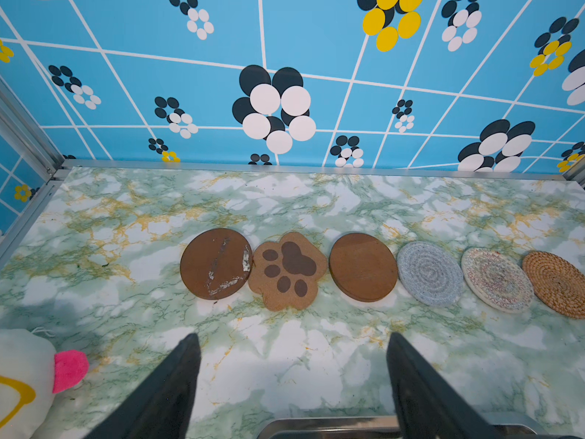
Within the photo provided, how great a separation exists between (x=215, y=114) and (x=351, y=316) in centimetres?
41.3

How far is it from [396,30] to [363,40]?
0.164 ft

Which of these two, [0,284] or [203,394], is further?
[0,284]

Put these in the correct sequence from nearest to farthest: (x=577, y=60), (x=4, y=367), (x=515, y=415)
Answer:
(x=4, y=367), (x=515, y=415), (x=577, y=60)

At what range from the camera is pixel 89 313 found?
0.355 metres

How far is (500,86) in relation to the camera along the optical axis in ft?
1.480

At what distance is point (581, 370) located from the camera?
355 millimetres

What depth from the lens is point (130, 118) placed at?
46.3 centimetres

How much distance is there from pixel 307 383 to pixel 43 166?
0.644 meters

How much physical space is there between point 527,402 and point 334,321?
25.3 centimetres

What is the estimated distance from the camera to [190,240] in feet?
1.396

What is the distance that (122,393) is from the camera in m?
0.309

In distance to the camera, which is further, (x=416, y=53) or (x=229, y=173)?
(x=229, y=173)

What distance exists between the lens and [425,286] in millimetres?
400

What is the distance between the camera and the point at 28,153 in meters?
0.469

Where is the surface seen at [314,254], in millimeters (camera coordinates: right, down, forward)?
(38, 53, 419)

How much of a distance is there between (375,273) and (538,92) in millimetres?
456

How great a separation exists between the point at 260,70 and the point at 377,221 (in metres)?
0.329

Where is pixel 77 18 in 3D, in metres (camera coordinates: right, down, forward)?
(-0.312, -0.271, 0.337)

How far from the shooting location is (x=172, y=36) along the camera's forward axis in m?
0.362

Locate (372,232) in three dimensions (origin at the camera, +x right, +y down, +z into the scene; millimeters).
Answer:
(148, 21, 458)

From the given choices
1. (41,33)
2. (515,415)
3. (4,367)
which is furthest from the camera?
(41,33)

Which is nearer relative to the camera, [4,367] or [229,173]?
[4,367]
